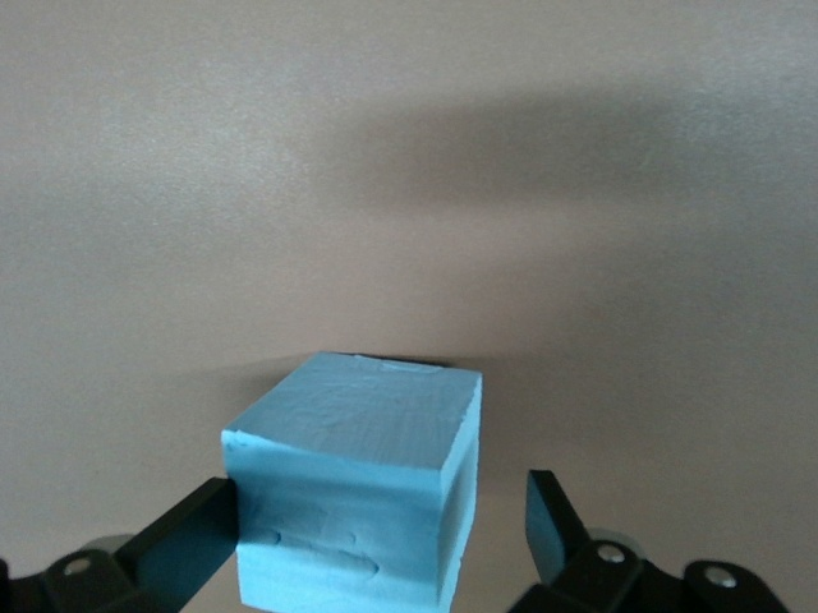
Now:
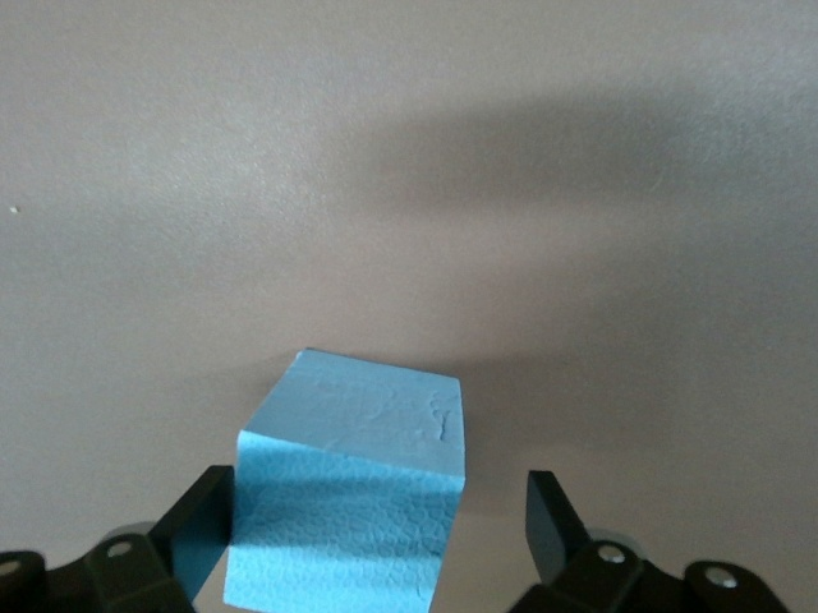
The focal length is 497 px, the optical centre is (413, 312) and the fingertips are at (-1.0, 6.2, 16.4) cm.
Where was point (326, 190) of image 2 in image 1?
[319, 183]
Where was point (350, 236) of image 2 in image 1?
[348, 231]
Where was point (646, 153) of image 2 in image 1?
[636, 151]
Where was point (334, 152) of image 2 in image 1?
[325, 143]
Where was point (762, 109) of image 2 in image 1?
[751, 91]
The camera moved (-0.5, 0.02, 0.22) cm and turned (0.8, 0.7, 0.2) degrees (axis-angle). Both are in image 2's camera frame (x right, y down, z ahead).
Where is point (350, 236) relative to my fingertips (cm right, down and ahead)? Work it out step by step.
In image 1: (348, 231)
Lens distortion: small
Without the rotation = (348, 231) rotated by (-0.8, -0.7, -0.2) degrees = (342, 238)
Parallax in x = 342 - 350 = -8 px, too small to triangulate
Depth by eye: about 16.5 cm
Right of the camera = (x - centre x) * depth / focal length = (350 - 413) * 16.5 / 497 = -2.1 cm
Down from the camera = (y - centre y) * depth / focal length = (236 - 312) * 16.5 / 497 = -2.5 cm
From the fingertips = (right, down, depth) - fingertips = (-2.1, -2.5, 16.5) - (-1.0, 6.2, 16.4) = (-1.1, -8.7, 0.1) cm
Is that point where the fingertips would close? no
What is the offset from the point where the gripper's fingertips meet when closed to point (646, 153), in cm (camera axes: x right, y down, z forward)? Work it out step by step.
In image 1: (636, 151)
Lens distortion: small
Without the rotation = (636, 151) rotated by (-0.8, -0.7, -0.2) degrees = (627, 159)
Parallax in x = 627 - 646 = -19 px
Pixels from centre = 627 - 413 = 214 px
Depth = (focal length * move right - pixels from centre * move ahead) / parallax = (497 * (-0.5) - 214 * 0.22) / (-19) = (-248.5 - 47.08) / (-19) = -295.58 / (-19) = 15.6 cm
Right of the camera = (x - centre x) * depth / focal length = (646 - 413) * 15.6 / 497 = 7.3 cm
Down from the camera = (y - centre y) * depth / focal length = (153 - 312) * 15.6 / 497 = -5.0 cm
From the fingertips = (right, down, depth) - fingertips = (7.3, -5.0, 15.6) - (-1.0, 6.2, 16.4) = (8.3, -11.2, -0.8) cm
Is that point where the fingertips would close? no
